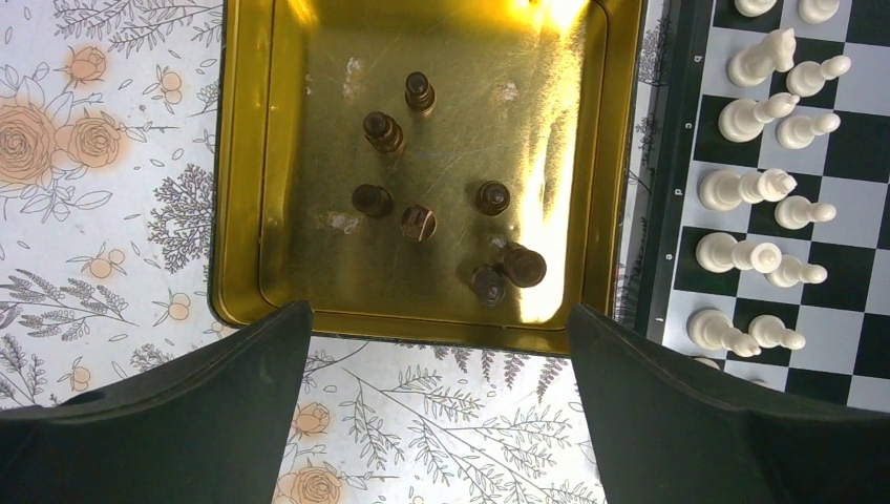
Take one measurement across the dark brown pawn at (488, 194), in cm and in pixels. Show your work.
Actual span ≈ 1.5 cm
Edges: (480, 186), (504, 210)
Span in pixels = √((504 − 480)² + (210 − 186)²) = 34 px
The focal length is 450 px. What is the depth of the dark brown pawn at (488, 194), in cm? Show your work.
Depth = focal length × actual span / span in pixels = 450 × 1.5 / 34 = 19.9 cm
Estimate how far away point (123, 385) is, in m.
0.08
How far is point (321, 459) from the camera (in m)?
0.24
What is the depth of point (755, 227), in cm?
21.7
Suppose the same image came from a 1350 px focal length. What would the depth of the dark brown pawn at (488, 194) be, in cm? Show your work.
Depth = focal length × actual span / span in pixels = 1350 × 1.5 / 34 = 59.6 cm
